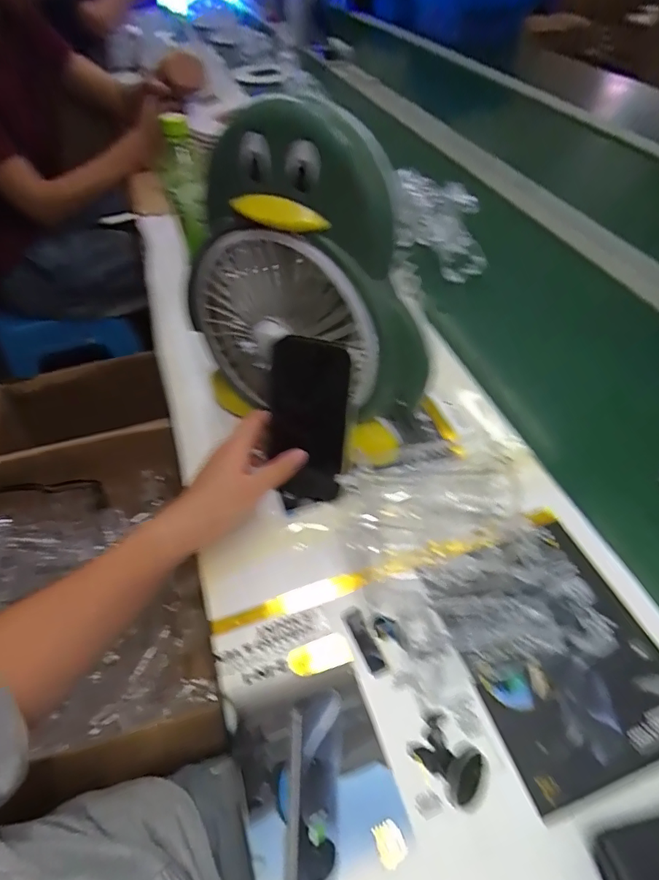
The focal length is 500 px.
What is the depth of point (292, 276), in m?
0.393
